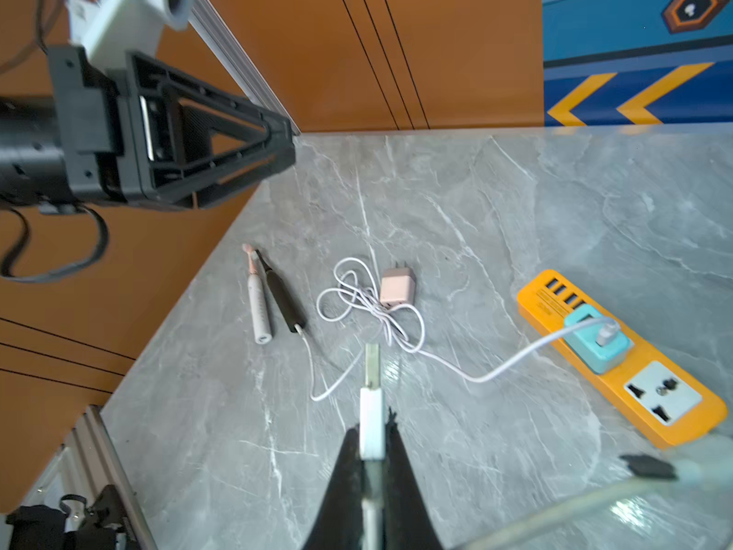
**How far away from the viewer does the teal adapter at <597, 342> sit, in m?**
I'd estimate 0.230 m.

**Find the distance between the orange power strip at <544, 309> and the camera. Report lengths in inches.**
11.9 in from the camera.

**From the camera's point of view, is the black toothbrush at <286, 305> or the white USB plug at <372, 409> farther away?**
The black toothbrush lies farther out.

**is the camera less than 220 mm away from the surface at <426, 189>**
no

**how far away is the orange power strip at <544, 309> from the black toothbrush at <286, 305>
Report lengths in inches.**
Straight line: 13.9 in.

